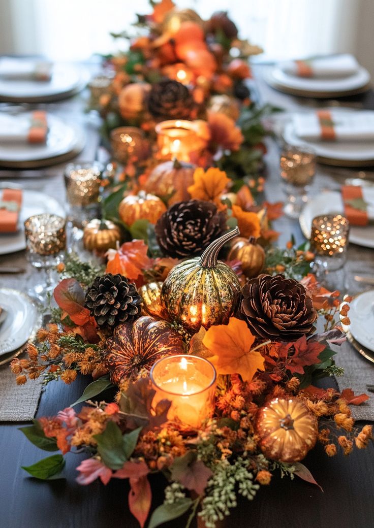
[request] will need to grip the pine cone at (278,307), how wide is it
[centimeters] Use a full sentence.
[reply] Side to side, the width of the pine cone at (278,307) is about 10.7 cm.
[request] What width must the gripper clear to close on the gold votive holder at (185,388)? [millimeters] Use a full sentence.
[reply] The breadth of the gold votive holder at (185,388) is about 85 mm.
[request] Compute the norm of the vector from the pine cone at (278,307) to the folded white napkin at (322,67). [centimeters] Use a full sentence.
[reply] The actual distance between the pine cone at (278,307) and the folded white napkin at (322,67) is close to 139.1 cm.
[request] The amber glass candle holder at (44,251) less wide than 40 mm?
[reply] no
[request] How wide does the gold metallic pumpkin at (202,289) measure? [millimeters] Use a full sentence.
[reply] A gripper closing on the gold metallic pumpkin at (202,289) needs an opening of about 101 mm.
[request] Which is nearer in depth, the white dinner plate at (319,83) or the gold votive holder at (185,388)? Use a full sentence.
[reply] Of the gold votive holder at (185,388) and the white dinner plate at (319,83), the one nearer the lens is the gold votive holder.
